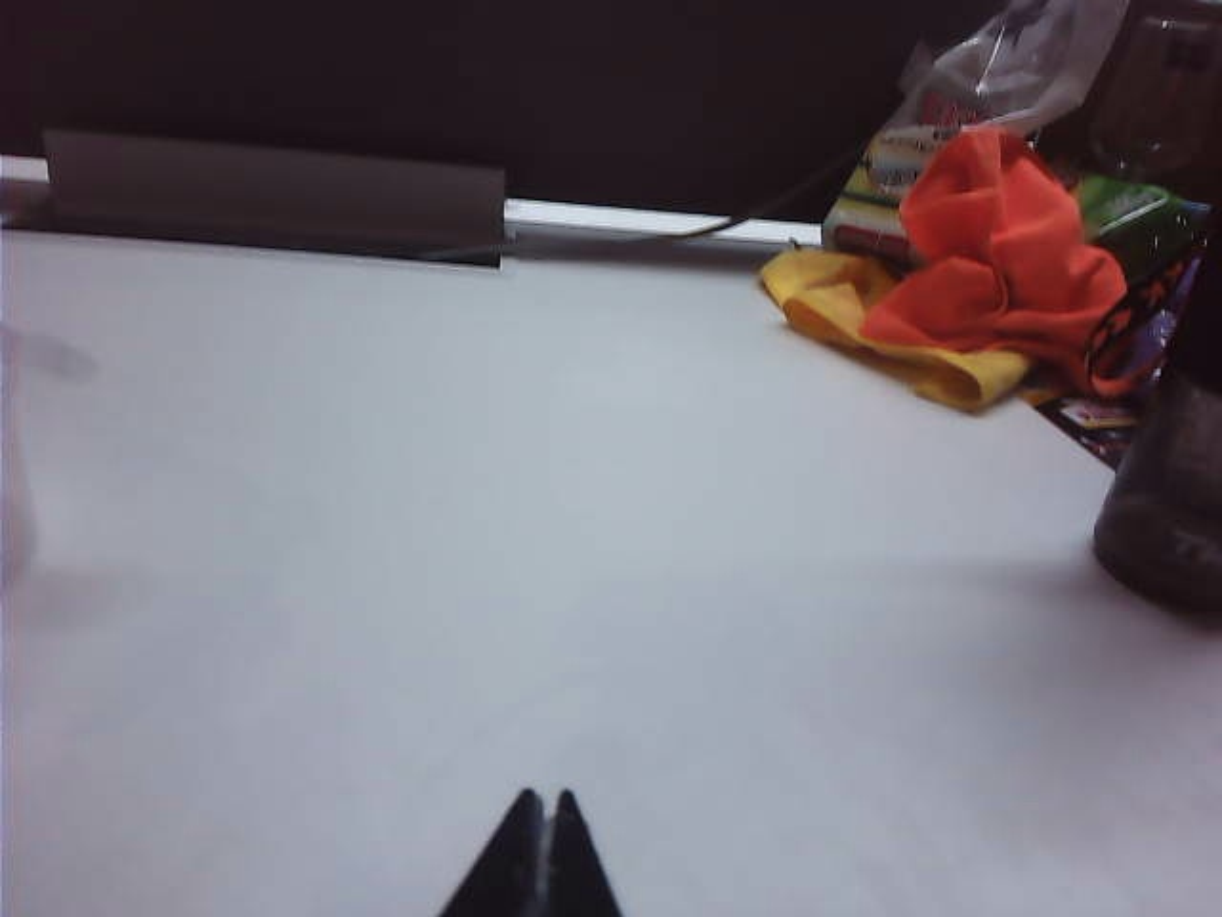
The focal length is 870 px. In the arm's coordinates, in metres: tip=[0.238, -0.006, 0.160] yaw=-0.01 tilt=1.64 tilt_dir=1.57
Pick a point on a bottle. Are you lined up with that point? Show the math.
Bottle: pixel (1159, 520)
Where the gripper would land if lowered vertically: below the picture
Error right in the picture ≈ 0.244 m
Error up in the picture ≈ 0.267 m
Picture right, in the arm's axes = (cos(yaw), sin(yaw)) = (cos(-0.01), sin(-0.01)) = (1.000, -0.010)
Picture up, in the arm's axes = (-sin(yaw), cos(yaw)) = (0.010, 1.000)
Move = error right × picture right + error up × picture up = 0.244 × (1.000, -0.010) + 0.267 × (0.010, 1.000) = (0.247, 0.265) m
Goal = tip + move = (0.238, -0.006) + (0.247, 0.265) = (0.485, 0.259) m
Length of the move = √(0.247² + 0.265²) = 0.362 m
Lined up (within 0.02 m)? 0.362 ≥ 0.02, so no
